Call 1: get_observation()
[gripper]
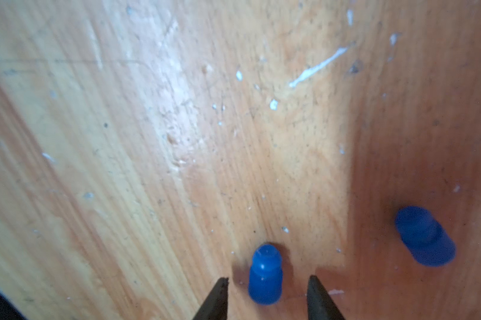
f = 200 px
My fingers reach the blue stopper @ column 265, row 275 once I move 0.1in left, 0.5in up and 0.1in back.
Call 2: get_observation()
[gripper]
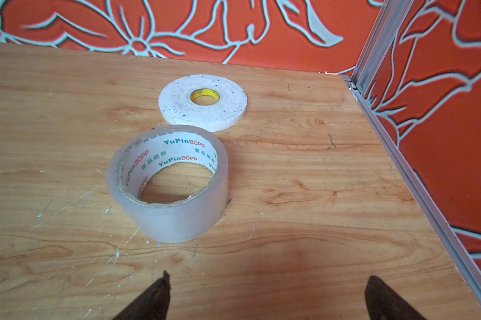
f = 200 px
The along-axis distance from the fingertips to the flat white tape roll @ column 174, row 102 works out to 9.3in.
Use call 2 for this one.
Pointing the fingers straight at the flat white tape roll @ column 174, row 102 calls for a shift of 5.4in left and 1.8in up.
